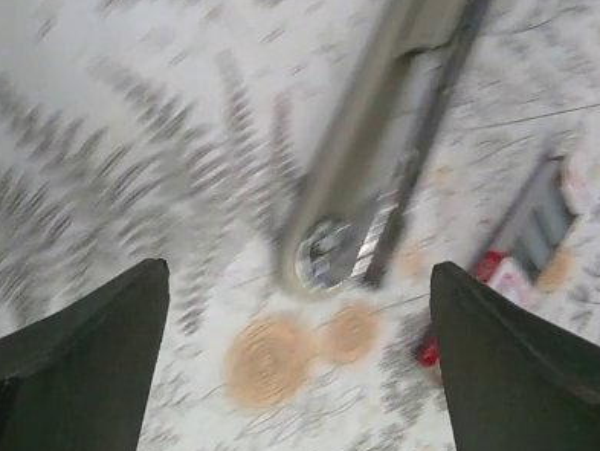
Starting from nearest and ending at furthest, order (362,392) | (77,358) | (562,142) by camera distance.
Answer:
(77,358)
(362,392)
(562,142)

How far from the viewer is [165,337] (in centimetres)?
21.2

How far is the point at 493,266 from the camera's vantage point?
0.29 m

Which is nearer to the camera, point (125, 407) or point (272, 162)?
point (125, 407)

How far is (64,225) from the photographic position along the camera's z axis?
0.19 m

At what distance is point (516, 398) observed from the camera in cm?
9.1

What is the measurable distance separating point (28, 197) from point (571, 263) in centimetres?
29.6

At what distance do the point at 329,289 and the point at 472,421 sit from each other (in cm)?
13.6

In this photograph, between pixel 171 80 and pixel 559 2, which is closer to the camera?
pixel 171 80

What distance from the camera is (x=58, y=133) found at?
0.18 metres

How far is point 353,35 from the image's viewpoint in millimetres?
231

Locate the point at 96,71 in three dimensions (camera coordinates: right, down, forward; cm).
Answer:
(-6.3, -4.8, 18.2)

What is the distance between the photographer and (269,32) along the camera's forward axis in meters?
0.21

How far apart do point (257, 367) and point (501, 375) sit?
151 mm

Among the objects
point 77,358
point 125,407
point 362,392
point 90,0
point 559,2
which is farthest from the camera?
point 559,2

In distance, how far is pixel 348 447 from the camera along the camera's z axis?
272 millimetres

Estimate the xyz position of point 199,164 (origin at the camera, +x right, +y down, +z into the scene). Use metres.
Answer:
(-0.035, -0.021, 0.206)

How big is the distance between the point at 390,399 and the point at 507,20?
18.9cm

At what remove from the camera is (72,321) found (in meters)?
0.10

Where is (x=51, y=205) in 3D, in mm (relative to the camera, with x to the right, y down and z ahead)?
(-76, -6, 182)

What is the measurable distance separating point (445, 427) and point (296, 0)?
0.727ft

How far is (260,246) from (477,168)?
4.82 inches

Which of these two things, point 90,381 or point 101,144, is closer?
point 90,381
